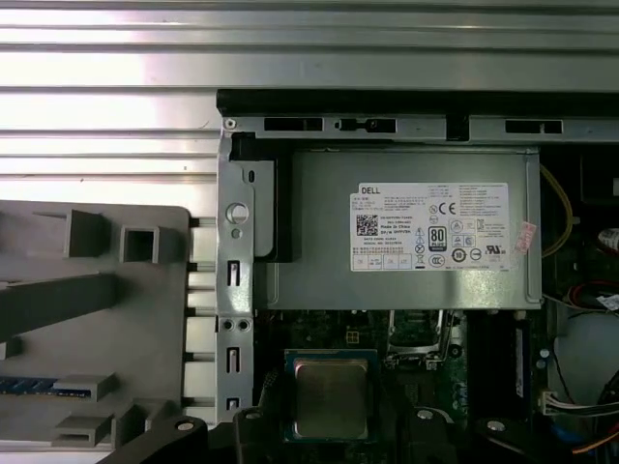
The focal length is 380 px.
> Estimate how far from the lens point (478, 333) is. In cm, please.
32.2 cm
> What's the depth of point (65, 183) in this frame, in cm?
34.2 cm
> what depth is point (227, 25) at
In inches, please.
13.7 in
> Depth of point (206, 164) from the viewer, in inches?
13.5 in
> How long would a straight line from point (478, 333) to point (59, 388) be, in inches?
13.7 in
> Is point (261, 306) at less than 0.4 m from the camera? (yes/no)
yes
